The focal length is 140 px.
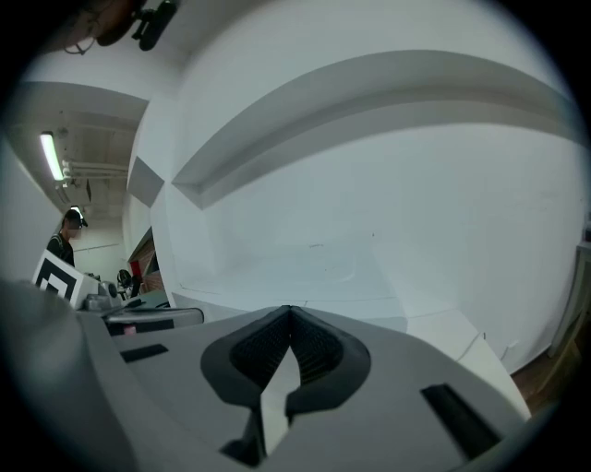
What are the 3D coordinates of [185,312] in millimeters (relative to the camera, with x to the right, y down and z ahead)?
(-122, 86, 121)

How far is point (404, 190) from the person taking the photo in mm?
320

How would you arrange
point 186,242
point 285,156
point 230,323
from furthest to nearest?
point 186,242, point 285,156, point 230,323

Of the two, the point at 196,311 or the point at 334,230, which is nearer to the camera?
the point at 196,311

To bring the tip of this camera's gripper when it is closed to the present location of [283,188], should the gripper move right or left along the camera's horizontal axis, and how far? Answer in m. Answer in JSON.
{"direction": "left", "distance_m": 0.032}

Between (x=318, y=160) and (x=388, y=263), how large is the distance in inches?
15.00

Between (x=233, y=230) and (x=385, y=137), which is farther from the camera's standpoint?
(x=233, y=230)

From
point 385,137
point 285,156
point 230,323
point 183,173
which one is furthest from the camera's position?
point 183,173

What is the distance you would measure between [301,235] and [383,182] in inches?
11.77

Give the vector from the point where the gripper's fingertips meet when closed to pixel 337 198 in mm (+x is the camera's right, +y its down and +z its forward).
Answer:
(137, -166, 296)

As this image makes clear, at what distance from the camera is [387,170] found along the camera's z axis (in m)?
0.334

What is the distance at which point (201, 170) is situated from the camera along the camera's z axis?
0.552 metres

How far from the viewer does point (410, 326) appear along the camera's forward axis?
32.7 cm

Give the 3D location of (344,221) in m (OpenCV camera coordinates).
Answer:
(0.151, -0.043, 0.401)

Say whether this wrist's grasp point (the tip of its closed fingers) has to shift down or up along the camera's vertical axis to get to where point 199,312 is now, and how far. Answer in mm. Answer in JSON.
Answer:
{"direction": "down", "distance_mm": 38}

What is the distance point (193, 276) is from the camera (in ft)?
1.909

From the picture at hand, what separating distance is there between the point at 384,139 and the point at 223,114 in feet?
1.697

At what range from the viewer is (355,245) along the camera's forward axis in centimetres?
39.3

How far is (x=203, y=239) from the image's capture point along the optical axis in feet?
2.191

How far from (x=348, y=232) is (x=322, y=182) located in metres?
0.176

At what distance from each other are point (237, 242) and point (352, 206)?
1.568 ft

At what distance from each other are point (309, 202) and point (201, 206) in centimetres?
61.2

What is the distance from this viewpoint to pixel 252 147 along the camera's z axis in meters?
0.504

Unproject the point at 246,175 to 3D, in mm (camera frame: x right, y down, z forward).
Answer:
(-199, -251, 532)

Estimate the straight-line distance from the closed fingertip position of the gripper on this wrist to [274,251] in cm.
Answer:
40.9

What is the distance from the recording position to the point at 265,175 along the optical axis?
49.5 centimetres

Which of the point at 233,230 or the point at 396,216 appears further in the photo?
the point at 233,230
